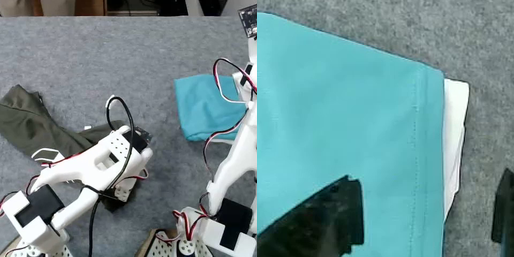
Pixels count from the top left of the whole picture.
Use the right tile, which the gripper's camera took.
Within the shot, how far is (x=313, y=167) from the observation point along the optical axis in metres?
0.258

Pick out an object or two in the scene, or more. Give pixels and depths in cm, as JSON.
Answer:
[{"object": "white shirt", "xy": [454, 130], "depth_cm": 31.6}, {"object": "folded teal shirt", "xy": [270, 140], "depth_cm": 25.5}]

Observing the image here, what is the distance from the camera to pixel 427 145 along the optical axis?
278mm

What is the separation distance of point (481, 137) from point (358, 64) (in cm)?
12.3

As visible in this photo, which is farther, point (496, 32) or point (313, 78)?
point (496, 32)

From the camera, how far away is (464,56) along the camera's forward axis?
358 mm

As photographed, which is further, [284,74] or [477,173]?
[477,173]

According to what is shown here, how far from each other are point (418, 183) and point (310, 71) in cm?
8.6

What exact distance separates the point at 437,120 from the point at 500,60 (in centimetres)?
11.2

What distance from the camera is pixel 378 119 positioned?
0.274m

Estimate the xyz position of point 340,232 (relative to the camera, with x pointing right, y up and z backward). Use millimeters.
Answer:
(-11, -26, -121)

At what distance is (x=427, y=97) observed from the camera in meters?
0.287

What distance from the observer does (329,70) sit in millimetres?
270

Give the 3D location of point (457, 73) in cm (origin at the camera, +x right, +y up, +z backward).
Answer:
(5.3, 4.0, -35.4)

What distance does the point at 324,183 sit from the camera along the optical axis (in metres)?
0.258

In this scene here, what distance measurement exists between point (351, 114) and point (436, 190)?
6.3 centimetres

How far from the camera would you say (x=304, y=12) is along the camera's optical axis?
1.047 feet

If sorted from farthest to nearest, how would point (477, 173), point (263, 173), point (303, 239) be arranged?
1. point (477, 173)
2. point (263, 173)
3. point (303, 239)
